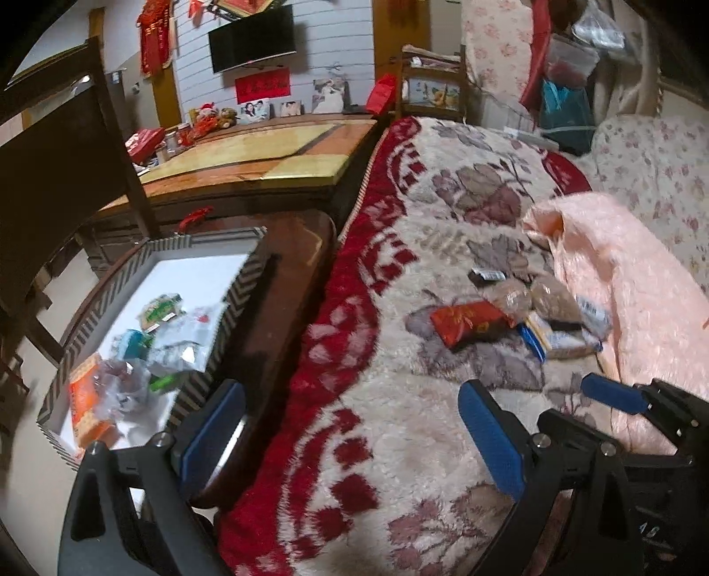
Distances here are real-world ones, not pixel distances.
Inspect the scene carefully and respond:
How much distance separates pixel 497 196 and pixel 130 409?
1.931 feet

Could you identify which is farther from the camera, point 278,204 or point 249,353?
point 278,204

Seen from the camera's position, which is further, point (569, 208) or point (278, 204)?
point (278, 204)

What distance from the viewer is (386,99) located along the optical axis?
118.5cm

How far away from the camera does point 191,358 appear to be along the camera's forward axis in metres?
0.161

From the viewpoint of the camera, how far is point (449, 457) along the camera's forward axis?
169 millimetres

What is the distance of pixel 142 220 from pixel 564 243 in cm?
73.1

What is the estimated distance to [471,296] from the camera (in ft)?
0.916

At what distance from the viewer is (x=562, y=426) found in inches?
3.86

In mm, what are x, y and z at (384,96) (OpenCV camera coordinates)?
(186, -1172, 1185)

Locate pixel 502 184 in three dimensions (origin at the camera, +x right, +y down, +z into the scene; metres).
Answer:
(0.276, -0.223, 0.406)

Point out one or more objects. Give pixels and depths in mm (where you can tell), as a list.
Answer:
- red-and-cream floral blanket [399,248]: 344 mm
- orange packet [86,410]
- dark wooden table [292,284]: 292 mm

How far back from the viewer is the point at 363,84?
4.612 feet

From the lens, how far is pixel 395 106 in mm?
1226

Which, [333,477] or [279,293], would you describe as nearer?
[333,477]

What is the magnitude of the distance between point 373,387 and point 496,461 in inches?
5.89

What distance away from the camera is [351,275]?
1.059 ft

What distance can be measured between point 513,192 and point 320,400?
47.0 centimetres
